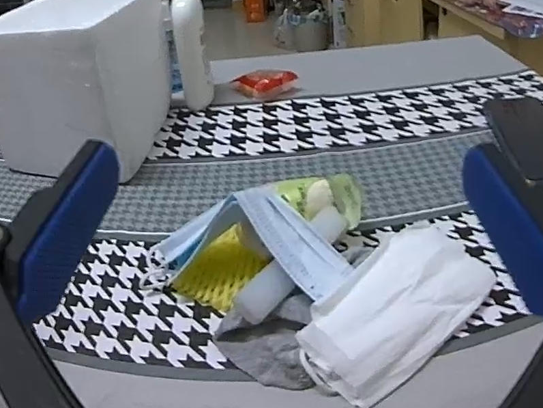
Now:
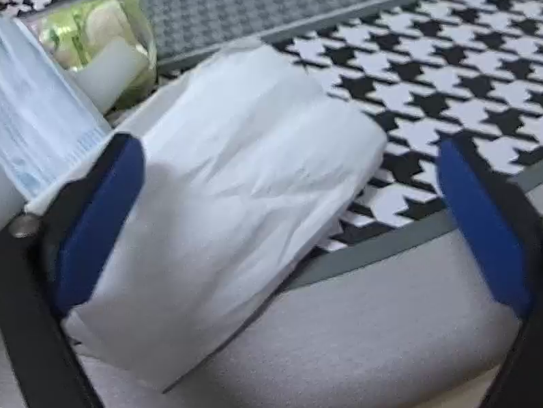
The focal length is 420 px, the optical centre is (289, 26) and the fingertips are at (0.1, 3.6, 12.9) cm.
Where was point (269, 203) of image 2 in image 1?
[440, 307]
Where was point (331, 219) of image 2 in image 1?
[464, 320]
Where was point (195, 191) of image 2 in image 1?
[404, 300]
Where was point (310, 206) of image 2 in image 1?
[457, 311]
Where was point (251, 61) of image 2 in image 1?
[426, 234]
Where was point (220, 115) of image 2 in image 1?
[414, 262]
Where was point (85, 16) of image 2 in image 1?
[306, 189]
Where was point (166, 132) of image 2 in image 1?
[387, 269]
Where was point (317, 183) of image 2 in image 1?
[462, 300]
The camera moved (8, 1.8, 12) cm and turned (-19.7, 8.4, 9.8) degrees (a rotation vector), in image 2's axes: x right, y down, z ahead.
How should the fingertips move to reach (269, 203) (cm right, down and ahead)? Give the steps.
In image 1: (440, 307)
Lens distortion: too large to triangulate
Depth ~ 11.8 cm
Right of the camera ~ -0.6 cm
Down from the camera ~ 5.3 cm
From the fingertips = (right, down, depth) - fingertips = (-0.6, 5.3, 11.8) - (0.1, 3.6, 12.9) = (-0.7, 1.7, -1.1) cm
Between the fingers? maybe
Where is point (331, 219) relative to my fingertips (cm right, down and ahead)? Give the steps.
In image 1: (464, 320)
Lens distortion: too large to triangulate
Depth ~ 12.2 cm
Right of the camera ~ 1.3 cm
Down from the camera ~ 6.1 cm
From the fingertips = (right, down, depth) - fingertips = (1.3, 6.1, 12.2) - (0.1, 3.6, 12.9) = (1.2, 2.5, -0.7) cm
Between the fingers? no
